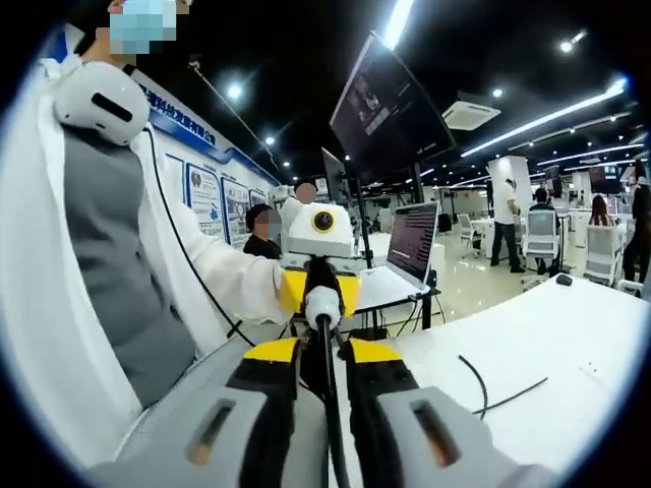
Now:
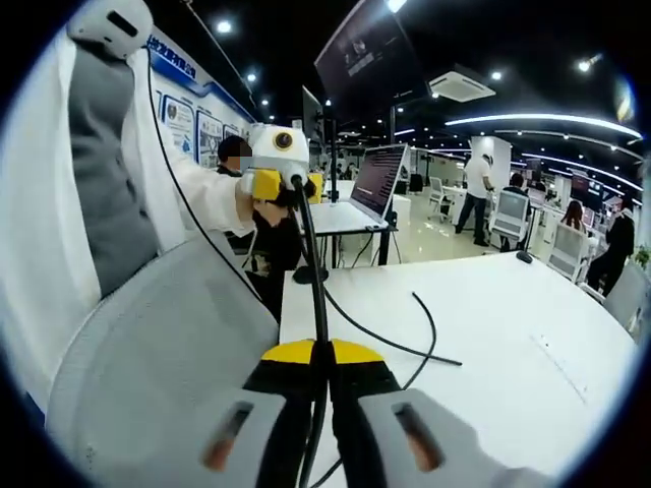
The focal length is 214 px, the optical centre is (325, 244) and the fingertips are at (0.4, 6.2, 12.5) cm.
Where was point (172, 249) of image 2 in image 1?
[210, 354]
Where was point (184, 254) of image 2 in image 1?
[224, 358]
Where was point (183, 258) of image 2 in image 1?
[223, 362]
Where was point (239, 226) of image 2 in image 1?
[278, 314]
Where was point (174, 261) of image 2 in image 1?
[214, 367]
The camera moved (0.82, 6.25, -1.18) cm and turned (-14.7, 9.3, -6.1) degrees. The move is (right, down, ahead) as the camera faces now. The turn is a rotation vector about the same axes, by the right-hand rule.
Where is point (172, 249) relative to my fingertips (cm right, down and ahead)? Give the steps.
Same point in image 1: (210, 354)
Lens distortion: too large to triangulate
Estimated depth ≈ 23.8 cm
Right of the camera ≈ -21.0 cm
Down from the camera ≈ 0.7 cm
From the fingertips = (right, down, depth) − fingertips = (-21.0, 0.7, 23.8) − (0.4, 6.2, 12.5) = (-21.4, -5.5, 11.3) cm
Between the fingers? no
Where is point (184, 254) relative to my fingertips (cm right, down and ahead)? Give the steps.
Same point in image 1: (224, 358)
Lens distortion: too large to triangulate
Estimated depth ≈ 25.5 cm
Right of the camera ≈ -20.0 cm
Down from the camera ≈ 1.4 cm
From the fingertips = (right, down, depth) − fingertips = (-20.0, 1.4, 25.5) − (0.4, 6.2, 12.5) = (-20.4, -4.8, 13.0) cm
Between the fingers? no
